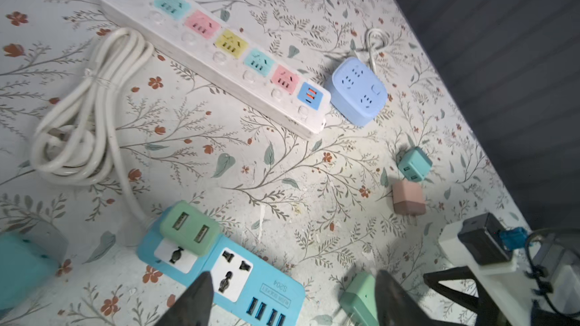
Given the free white socket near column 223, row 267 and the green plug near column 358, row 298, the object closer to the gripper's fingertips is the free white socket.
The sideways direction that takes the gripper away from the bright blue power strip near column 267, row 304 is right.
